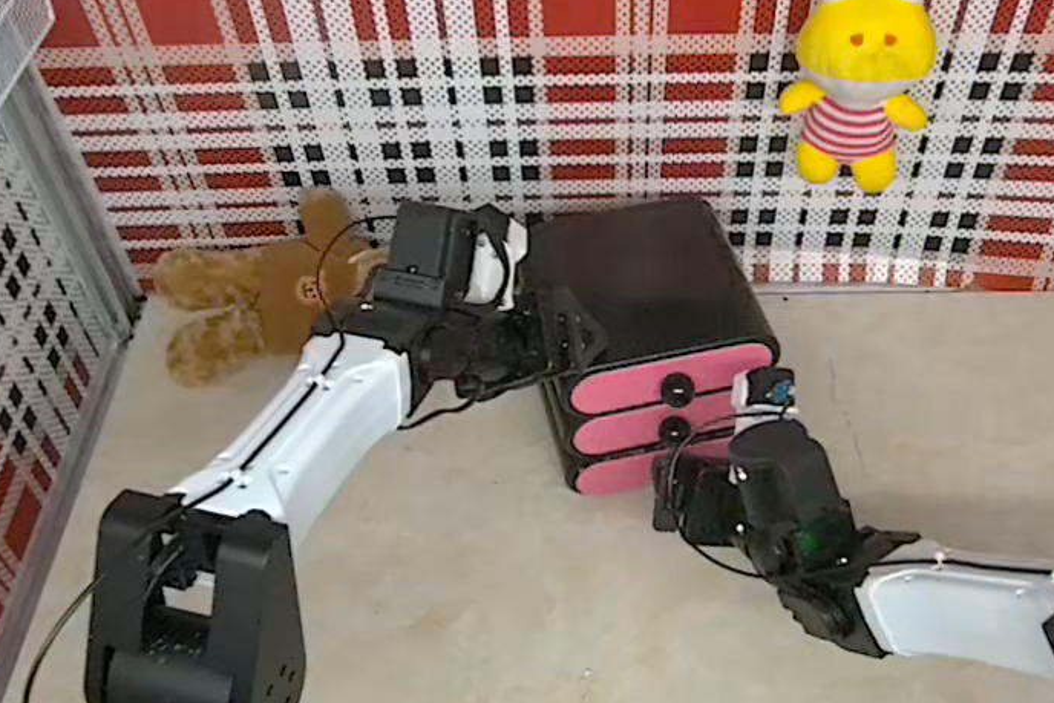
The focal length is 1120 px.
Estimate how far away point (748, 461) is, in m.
0.766
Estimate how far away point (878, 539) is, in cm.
75.7
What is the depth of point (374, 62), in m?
1.067
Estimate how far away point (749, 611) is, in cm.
100.1
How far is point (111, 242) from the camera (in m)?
1.223
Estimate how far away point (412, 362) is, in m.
0.706
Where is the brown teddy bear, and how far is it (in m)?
(239, 307), 1.148 m
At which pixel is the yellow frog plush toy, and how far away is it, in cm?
(863, 39), 93.7 cm
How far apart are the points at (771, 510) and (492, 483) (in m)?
0.380
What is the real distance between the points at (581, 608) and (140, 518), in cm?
50.8
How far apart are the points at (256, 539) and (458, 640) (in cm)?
46.7
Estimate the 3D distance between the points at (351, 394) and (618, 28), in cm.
53.9
